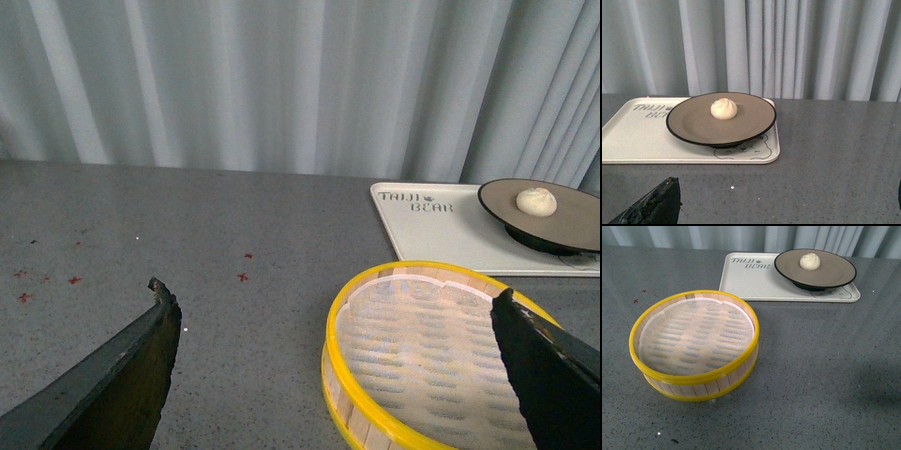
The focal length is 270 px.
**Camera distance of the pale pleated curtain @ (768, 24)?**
About 25.8 inches

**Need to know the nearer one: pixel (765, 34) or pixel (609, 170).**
Pixel (609, 170)

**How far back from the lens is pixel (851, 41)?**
About 27.5 inches

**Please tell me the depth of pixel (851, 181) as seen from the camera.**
About 17.7 inches

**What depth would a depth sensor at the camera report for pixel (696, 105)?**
About 25.1 inches

